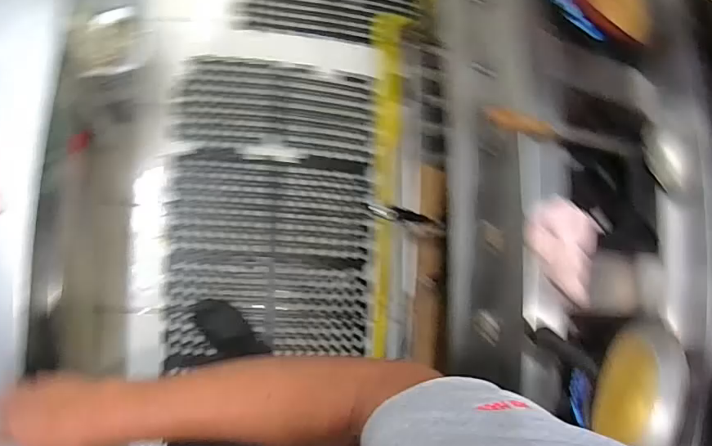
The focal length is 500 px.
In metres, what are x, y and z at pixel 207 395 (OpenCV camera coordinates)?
(-0.112, 0.131, 0.355)

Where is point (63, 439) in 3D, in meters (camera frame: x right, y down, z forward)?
(-0.237, 0.175, 0.333)

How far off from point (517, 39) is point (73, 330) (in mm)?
1046

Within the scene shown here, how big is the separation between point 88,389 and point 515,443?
0.339 meters

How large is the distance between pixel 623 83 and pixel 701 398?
627 mm

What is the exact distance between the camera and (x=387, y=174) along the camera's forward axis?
4.751ft

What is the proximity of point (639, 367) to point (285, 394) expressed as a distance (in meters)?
0.668

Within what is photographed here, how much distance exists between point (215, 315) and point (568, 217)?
94.4 centimetres

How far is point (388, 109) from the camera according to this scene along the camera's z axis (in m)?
1.478

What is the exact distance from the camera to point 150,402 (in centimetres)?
35.3

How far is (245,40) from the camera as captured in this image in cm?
142.5

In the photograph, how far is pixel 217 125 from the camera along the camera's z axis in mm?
1370

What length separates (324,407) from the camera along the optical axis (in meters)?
0.344

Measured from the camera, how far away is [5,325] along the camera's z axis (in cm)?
45.5

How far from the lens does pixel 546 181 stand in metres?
0.773

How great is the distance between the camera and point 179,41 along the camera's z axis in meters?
1.341

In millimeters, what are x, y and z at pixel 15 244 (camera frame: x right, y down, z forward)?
(-375, 14, 466)

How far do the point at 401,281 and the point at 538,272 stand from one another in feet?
2.227
